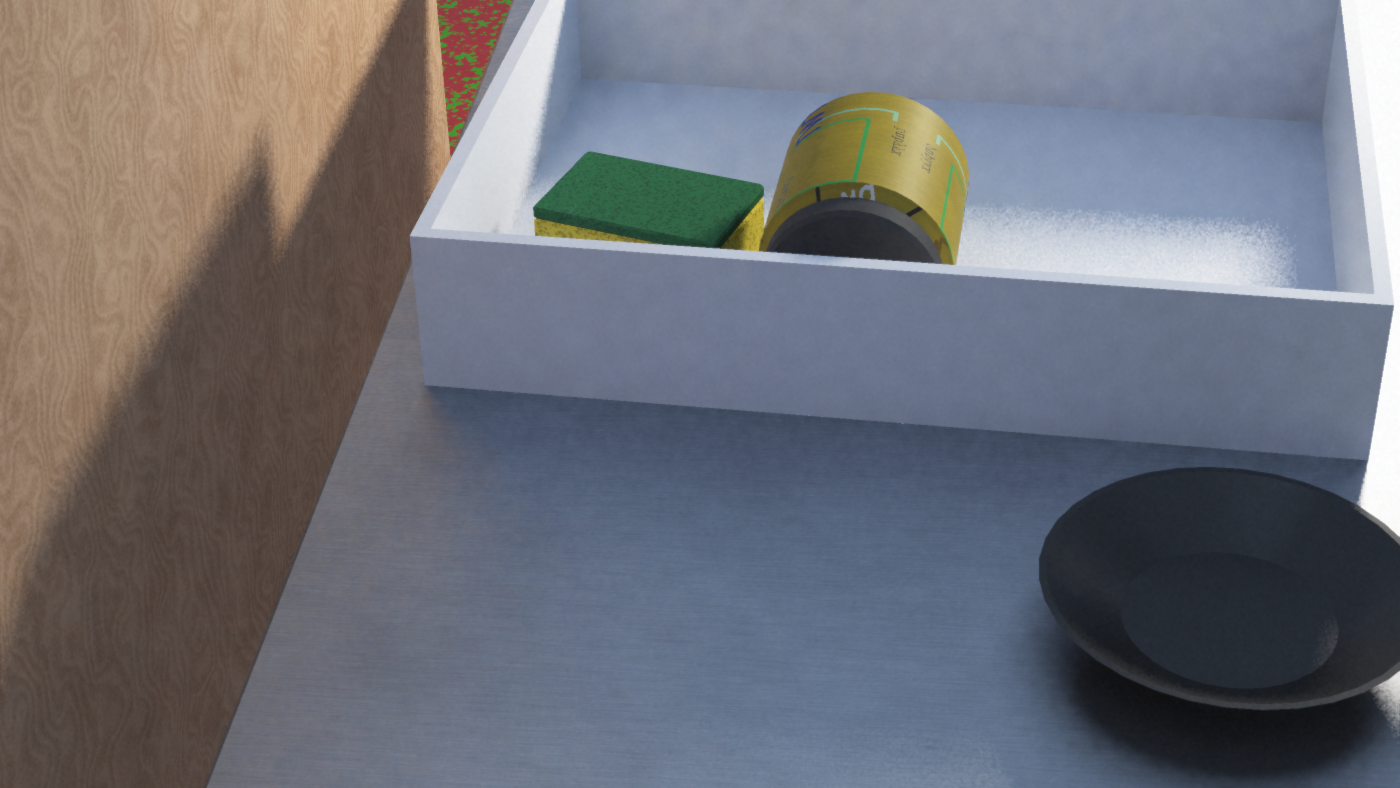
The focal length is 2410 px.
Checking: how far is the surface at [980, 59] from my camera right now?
123.8cm

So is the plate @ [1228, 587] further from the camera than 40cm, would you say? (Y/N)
Y

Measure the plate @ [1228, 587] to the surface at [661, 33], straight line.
48.7cm

